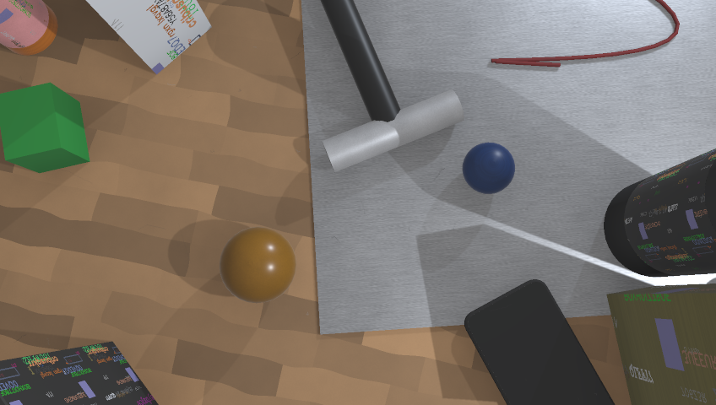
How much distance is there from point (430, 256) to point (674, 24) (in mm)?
280

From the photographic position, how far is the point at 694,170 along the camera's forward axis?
36.7cm

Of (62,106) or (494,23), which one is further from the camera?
(494,23)

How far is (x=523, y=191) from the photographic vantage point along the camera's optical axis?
0.50 metres

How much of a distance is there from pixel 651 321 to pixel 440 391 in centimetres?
16.0

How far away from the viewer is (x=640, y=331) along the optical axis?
434 mm

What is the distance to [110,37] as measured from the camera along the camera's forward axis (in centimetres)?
52.6

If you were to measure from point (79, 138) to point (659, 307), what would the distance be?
0.44 m

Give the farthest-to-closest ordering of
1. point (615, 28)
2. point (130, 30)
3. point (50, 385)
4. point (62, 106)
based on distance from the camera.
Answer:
point (615, 28) > point (62, 106) > point (130, 30) > point (50, 385)

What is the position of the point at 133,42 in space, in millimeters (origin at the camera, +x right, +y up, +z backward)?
(-165, 118, -461)

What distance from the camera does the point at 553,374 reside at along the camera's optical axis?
0.47 meters

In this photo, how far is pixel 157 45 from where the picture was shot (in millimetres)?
487

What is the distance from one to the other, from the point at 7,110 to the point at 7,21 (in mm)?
68

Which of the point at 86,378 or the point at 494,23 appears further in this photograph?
the point at 494,23

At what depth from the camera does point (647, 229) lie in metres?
0.42

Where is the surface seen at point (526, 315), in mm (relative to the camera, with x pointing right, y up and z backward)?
(128, -86, -476)

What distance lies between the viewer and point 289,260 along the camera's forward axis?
0.45 meters

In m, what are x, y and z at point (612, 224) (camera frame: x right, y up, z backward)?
(0.193, -0.016, -0.476)

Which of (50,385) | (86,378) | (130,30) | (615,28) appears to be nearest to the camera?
(50,385)

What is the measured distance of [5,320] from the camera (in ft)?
1.62

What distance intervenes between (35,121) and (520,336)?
39.7cm

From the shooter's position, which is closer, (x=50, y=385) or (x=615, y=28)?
(x=50, y=385)

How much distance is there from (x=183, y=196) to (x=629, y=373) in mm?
370
